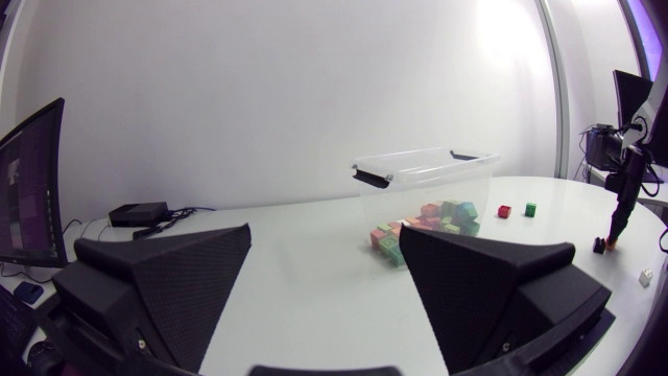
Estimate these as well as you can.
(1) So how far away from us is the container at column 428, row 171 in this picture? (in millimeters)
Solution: 321 mm, roughly.
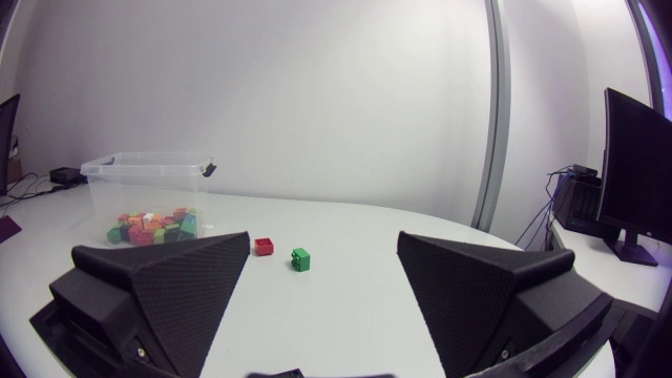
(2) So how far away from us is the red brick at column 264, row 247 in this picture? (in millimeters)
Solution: 431 mm, roughly.
